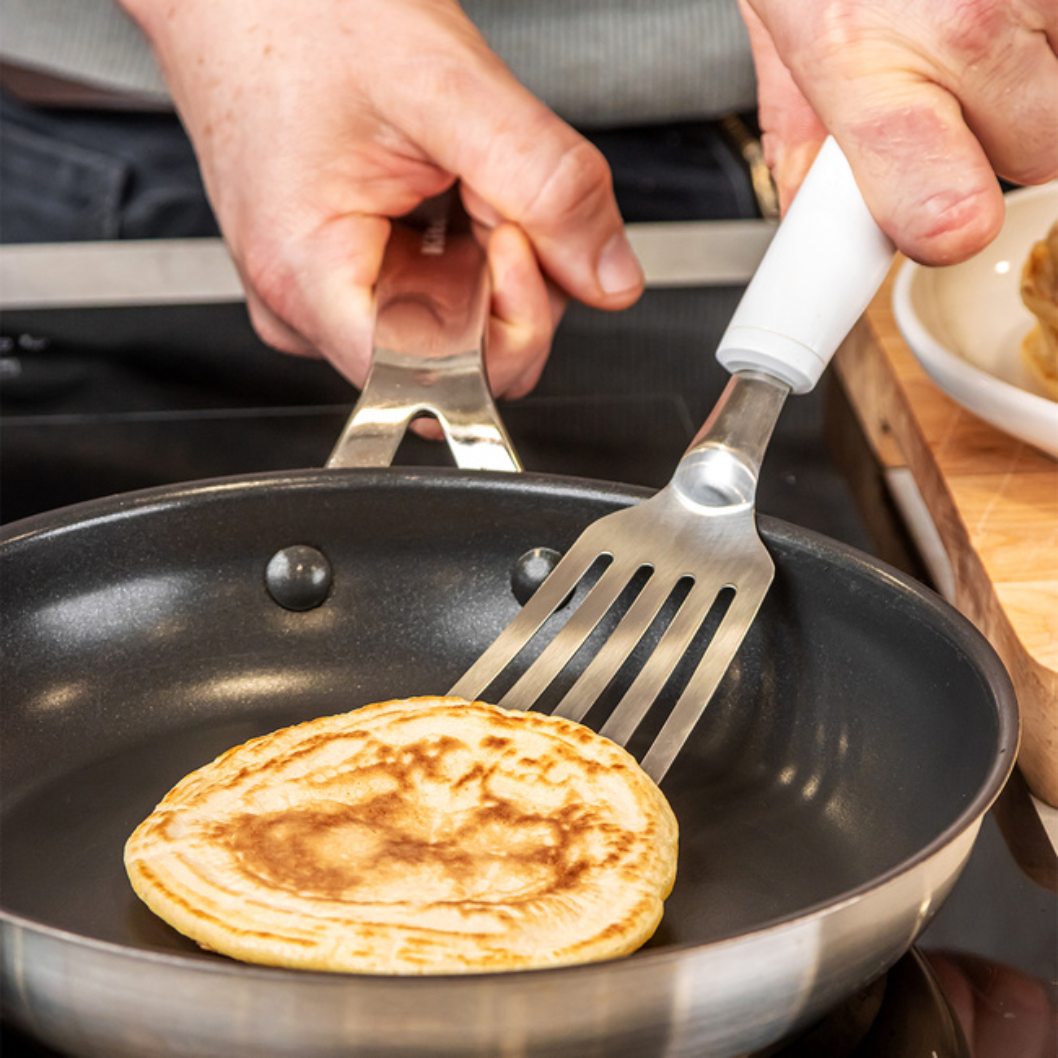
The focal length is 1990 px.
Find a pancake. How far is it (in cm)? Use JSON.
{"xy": [414, 845], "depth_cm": 40.2}
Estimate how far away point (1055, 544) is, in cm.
51.4
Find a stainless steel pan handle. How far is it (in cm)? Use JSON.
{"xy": [428, 345], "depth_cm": 53.4}
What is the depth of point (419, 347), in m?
0.53
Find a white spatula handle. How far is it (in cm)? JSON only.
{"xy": [811, 280], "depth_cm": 47.1}
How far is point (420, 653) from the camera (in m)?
0.50
